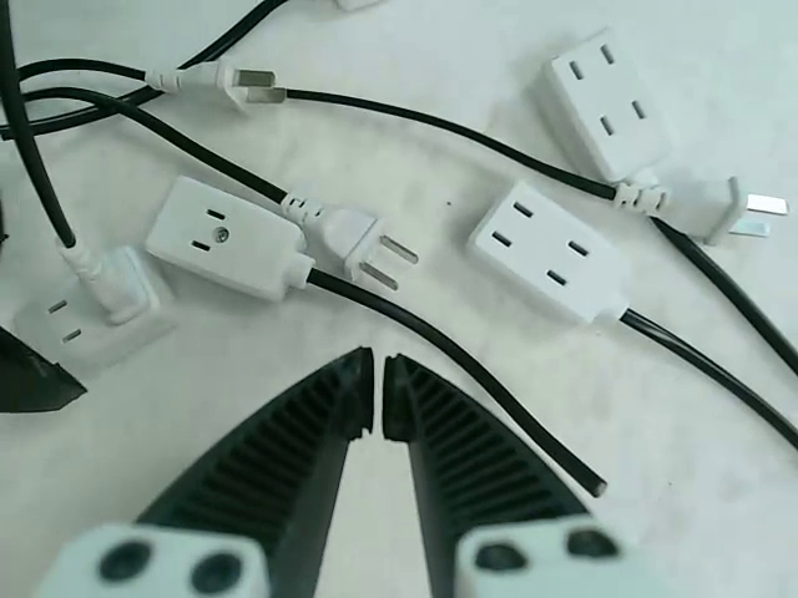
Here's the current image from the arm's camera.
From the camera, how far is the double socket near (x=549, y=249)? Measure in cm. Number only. 18.8
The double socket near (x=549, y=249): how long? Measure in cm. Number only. 5.7
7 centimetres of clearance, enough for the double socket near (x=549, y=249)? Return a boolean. True
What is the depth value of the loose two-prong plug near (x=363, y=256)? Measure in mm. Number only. 204
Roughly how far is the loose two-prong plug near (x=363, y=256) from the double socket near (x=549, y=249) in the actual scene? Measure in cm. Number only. 6.5
